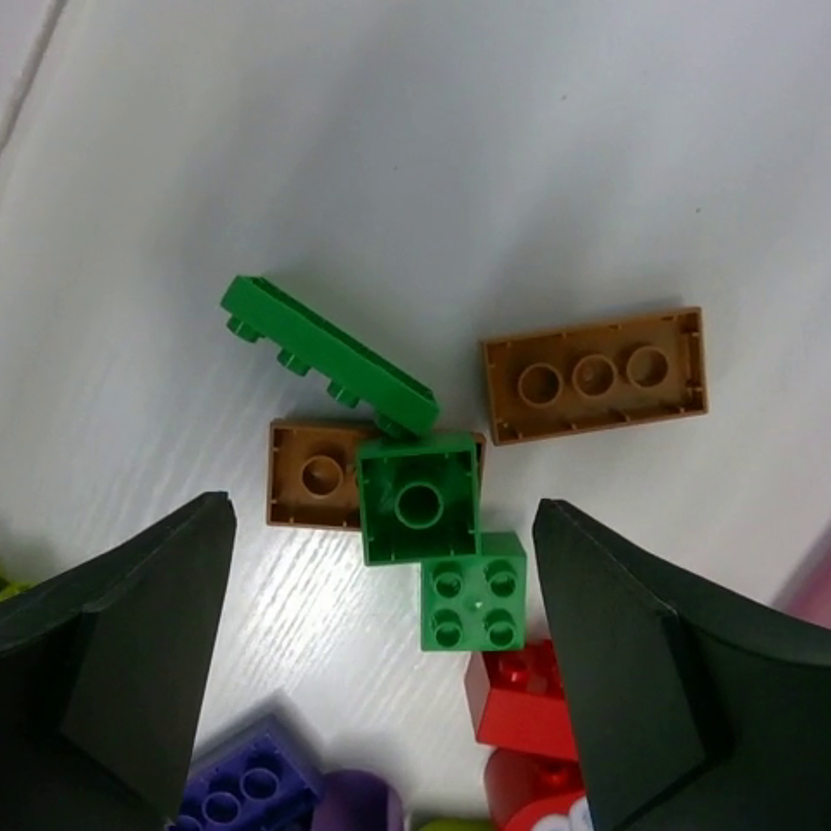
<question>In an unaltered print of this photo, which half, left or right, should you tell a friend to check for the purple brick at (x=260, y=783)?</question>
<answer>Left.</answer>
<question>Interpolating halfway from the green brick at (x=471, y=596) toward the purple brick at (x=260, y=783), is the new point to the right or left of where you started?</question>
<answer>Left.</answer>
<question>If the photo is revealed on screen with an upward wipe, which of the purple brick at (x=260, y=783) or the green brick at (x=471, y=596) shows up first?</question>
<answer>The purple brick.</answer>
